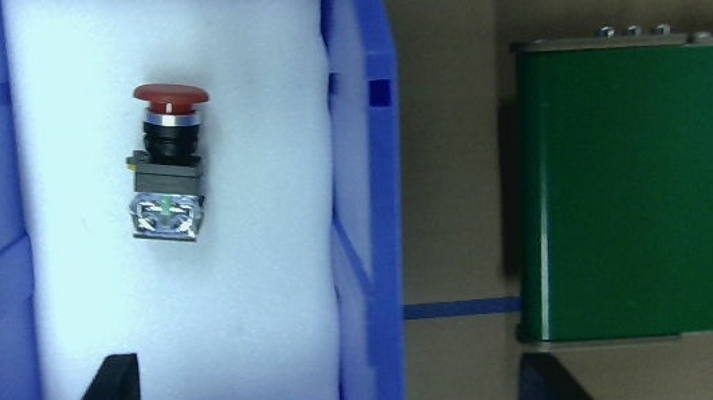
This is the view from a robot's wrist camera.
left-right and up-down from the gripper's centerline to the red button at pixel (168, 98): left by 7.2 centimeters and up by 6.2 centimeters
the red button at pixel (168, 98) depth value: 30.6 centimeters
